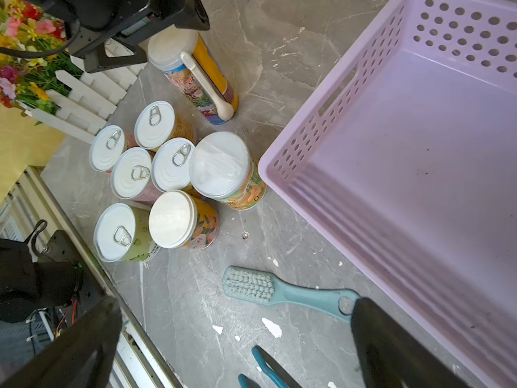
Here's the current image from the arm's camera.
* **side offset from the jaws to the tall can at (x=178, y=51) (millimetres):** 60 to the left
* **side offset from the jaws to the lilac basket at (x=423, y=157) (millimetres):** 218 to the right
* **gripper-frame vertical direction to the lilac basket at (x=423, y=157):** down
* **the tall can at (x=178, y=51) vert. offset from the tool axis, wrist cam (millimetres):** 73 up
